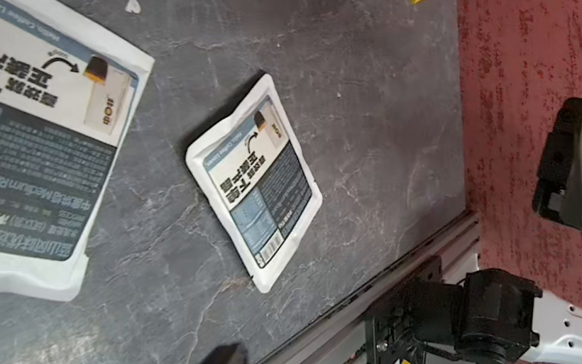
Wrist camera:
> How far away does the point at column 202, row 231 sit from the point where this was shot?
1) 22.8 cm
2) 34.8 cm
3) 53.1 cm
2
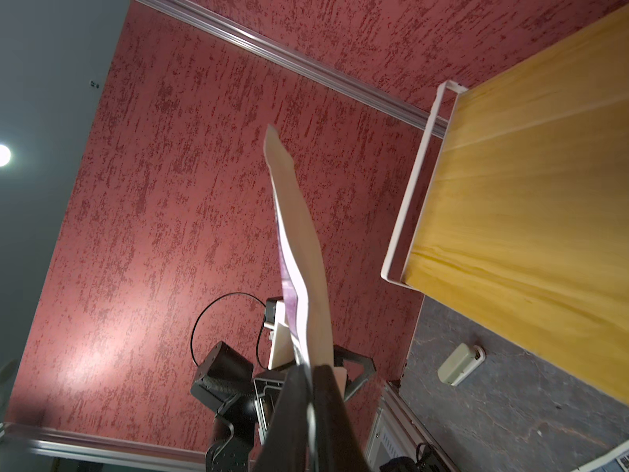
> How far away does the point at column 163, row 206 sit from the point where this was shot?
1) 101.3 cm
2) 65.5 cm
2
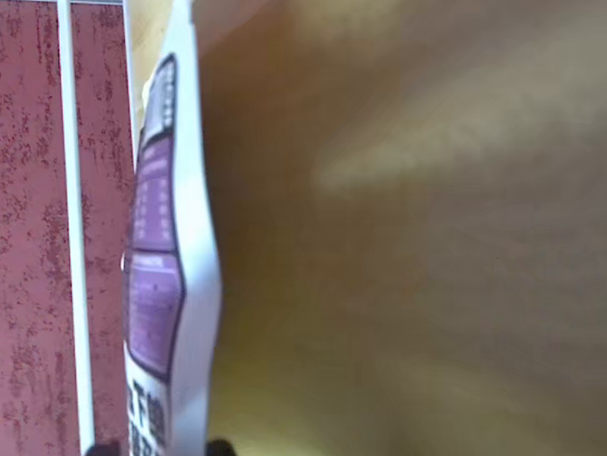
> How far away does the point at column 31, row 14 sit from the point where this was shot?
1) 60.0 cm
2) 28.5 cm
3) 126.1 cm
1
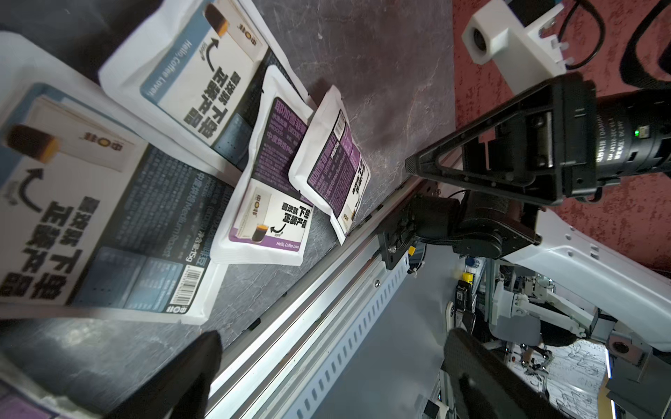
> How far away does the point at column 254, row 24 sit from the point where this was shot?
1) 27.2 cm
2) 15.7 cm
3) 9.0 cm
2
